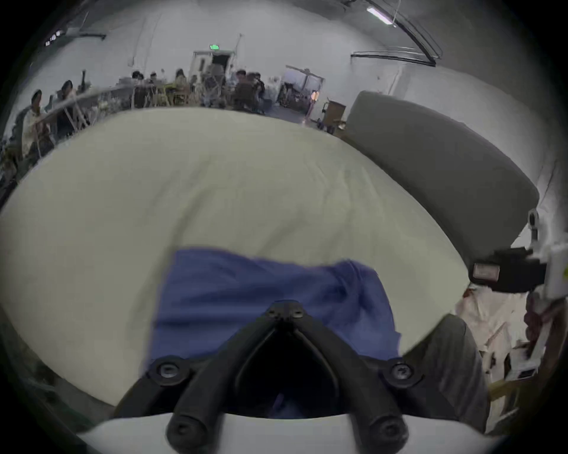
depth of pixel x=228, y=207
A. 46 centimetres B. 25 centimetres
B. 25 centimetres
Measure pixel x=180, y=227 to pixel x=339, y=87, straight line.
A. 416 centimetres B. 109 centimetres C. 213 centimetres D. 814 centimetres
D. 814 centimetres
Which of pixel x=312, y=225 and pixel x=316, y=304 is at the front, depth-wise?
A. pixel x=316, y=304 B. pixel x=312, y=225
A. pixel x=316, y=304
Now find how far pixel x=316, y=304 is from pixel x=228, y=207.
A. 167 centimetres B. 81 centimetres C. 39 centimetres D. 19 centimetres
D. 19 centimetres
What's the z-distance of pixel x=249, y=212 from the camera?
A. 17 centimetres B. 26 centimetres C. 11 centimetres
B. 26 centimetres
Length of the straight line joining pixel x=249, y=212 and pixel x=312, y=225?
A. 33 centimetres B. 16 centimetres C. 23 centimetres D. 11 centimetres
D. 11 centimetres
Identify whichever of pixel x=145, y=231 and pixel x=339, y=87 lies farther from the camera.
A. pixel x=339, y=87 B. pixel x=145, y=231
A. pixel x=339, y=87
